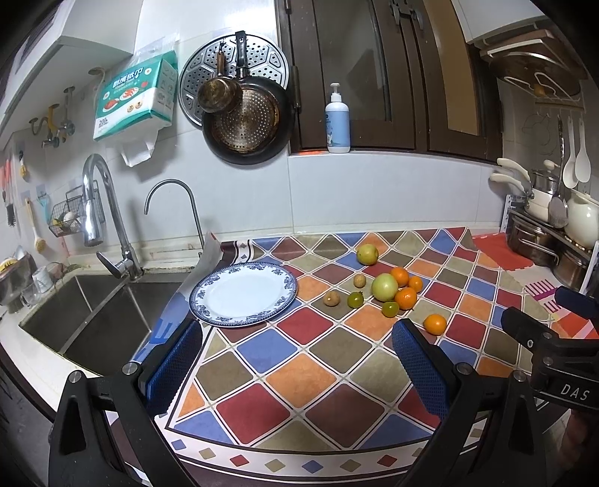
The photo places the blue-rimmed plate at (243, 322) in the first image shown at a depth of 35.2 cm.
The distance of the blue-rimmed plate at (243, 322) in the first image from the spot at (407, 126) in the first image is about 64.3 cm.
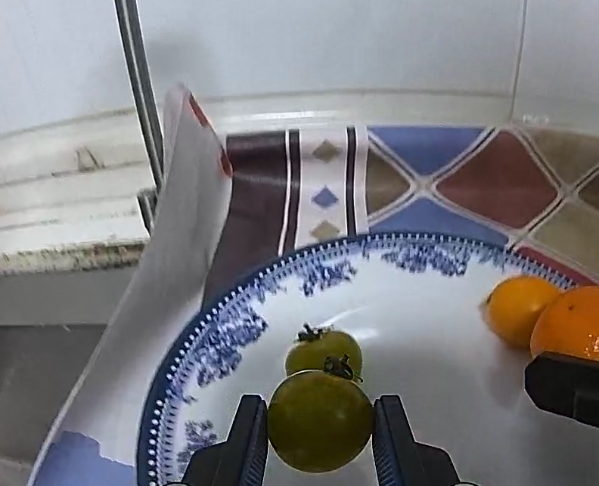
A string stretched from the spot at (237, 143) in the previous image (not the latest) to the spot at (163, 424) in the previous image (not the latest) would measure 53.9 cm.
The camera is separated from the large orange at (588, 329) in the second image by 12.0 cm.
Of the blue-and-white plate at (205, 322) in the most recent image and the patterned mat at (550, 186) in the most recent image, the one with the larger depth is the patterned mat.
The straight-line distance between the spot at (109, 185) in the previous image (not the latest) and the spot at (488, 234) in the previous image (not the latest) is 114.3 cm.
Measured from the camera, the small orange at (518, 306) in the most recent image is 17.7 cm away.
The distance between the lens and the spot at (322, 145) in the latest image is 28.0 cm.
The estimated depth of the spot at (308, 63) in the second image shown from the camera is 28.3 cm.
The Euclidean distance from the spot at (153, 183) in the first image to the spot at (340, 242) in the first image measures 55.1 cm.
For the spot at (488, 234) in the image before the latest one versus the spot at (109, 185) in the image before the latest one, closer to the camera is the spot at (109, 185) in the image before the latest one.
